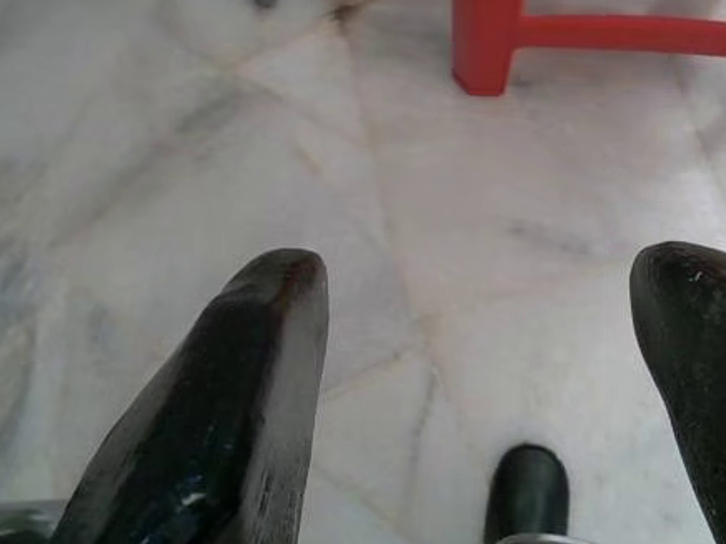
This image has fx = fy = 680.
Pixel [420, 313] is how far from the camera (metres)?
about 0.687 m
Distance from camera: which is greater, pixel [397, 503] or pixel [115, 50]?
pixel [115, 50]
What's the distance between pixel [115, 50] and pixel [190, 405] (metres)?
about 0.880 m
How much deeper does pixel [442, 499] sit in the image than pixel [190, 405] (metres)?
about 0.589 m
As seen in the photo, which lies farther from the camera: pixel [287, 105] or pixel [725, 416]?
pixel [287, 105]
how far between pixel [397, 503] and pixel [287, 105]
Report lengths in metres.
about 0.440 m
